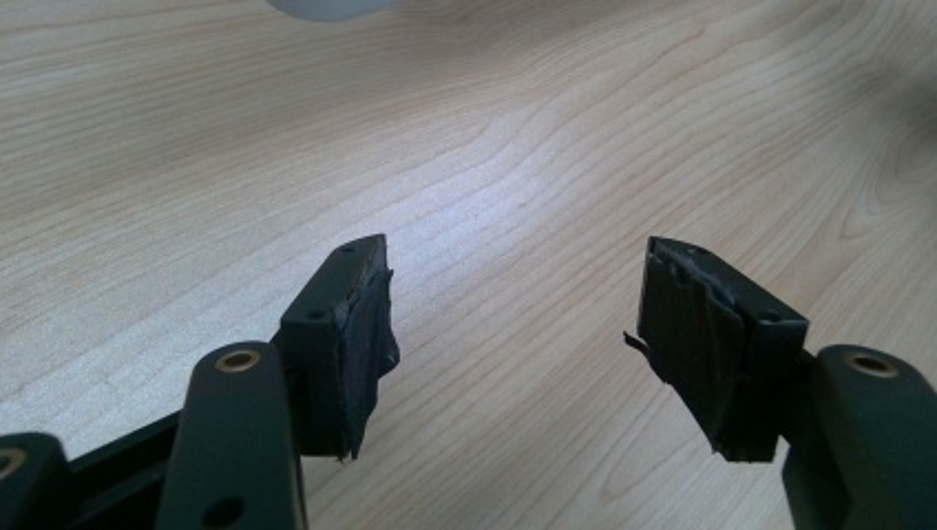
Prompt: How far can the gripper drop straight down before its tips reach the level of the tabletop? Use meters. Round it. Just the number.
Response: 0.05

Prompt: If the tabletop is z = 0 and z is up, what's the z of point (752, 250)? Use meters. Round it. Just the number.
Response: 0.00

